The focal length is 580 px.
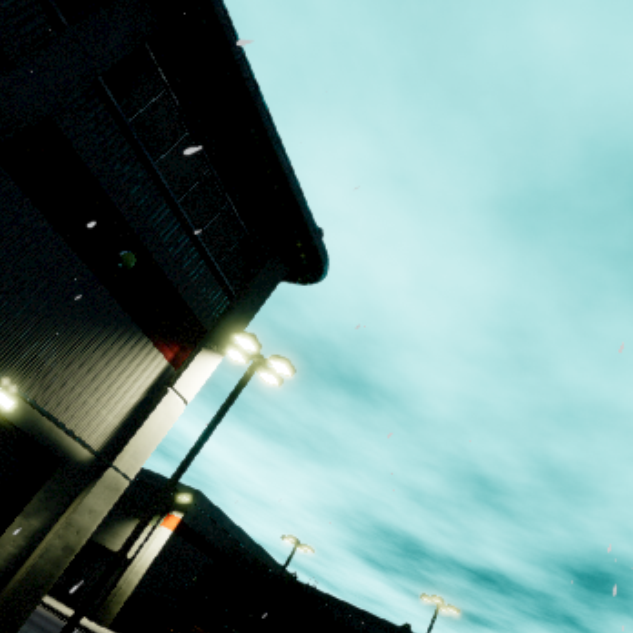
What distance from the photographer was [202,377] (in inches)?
703

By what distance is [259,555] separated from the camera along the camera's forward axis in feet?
183

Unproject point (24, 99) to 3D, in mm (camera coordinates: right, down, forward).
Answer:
(-5446, -4113, 12648)

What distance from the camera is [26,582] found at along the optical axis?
14.4m

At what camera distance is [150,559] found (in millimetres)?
44843

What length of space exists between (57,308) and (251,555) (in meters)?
46.6

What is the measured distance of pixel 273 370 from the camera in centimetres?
1897

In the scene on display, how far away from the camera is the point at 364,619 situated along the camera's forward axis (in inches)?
2243

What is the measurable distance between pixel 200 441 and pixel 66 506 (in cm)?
359

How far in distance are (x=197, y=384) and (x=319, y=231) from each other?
6160mm

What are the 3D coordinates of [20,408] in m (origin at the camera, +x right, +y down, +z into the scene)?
(-6.24, 2.09, 13.85)

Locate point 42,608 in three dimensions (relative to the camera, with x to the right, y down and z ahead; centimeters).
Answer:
(-1605, 1782, 3740)

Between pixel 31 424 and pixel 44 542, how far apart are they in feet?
9.82

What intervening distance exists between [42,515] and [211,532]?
1488 inches

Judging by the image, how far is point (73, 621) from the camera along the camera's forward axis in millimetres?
14682

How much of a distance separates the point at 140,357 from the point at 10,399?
3397mm

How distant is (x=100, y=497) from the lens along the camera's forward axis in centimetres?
1567

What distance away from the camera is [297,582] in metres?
62.1
